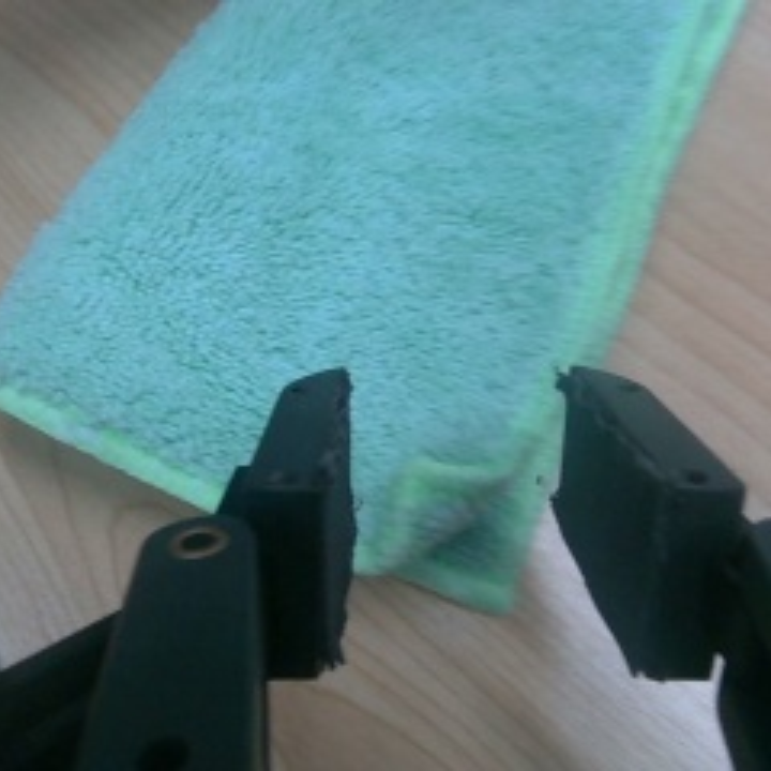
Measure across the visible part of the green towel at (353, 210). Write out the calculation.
Physical size ≈ 13.4 cm
Endpoints: (127, 123), (622, 314)
Size in the image = √((622 - 127)² + (314 - 123)²) = 531 px
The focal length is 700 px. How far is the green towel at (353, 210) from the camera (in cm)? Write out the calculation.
Depth = focal length · physical size / size in the image = 700 · 13.4 / 531 = 17.7 cm
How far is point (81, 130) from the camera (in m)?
0.19
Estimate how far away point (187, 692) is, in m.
0.05
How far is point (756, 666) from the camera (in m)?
0.07
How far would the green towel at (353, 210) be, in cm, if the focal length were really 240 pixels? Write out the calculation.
Depth = focal length · physical size / size in the image = 240 · 13.4 / 531 = 6.1 cm
